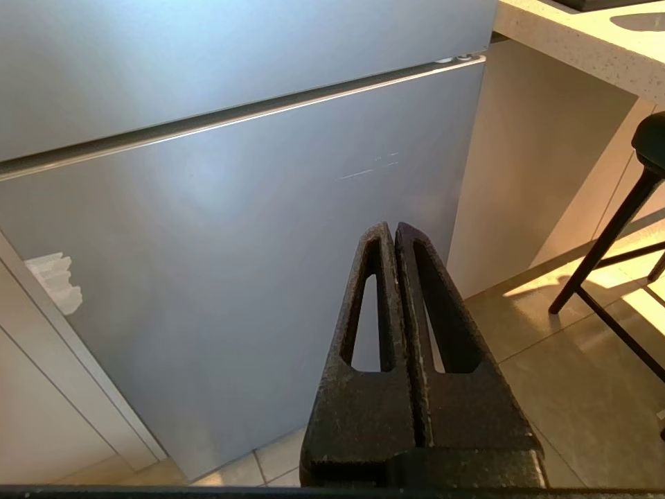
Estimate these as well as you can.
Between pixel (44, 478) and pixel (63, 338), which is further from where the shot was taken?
pixel (44, 478)
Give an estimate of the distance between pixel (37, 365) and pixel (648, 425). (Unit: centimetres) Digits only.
126.9
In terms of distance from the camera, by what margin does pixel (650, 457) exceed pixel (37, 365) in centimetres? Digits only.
27.8
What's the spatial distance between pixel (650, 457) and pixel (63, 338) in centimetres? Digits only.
121.3
